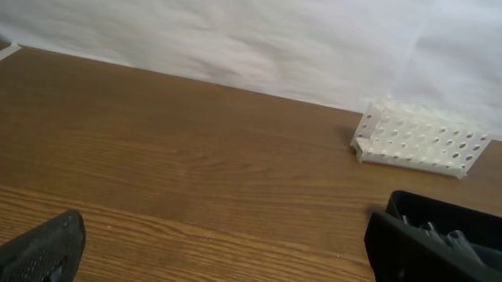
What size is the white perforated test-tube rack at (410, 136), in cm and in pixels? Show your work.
Physical size ≈ 18.8 cm
Edge pixels: (357, 126), (484, 147)
Apparent size = √((484 - 357)² + (147 - 126)²) = 129 px
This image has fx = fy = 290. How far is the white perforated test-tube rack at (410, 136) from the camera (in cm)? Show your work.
Distance = focal length × physical size / apparent size = 290 × 18.8 / 129 = 42.3 cm
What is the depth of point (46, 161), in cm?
35.2
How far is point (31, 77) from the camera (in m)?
0.534
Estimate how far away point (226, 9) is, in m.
0.563
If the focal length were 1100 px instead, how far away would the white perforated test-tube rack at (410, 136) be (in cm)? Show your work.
Distance = focal length × physical size / apparent size = 1100 × 18.8 / 129 = 160.3 cm
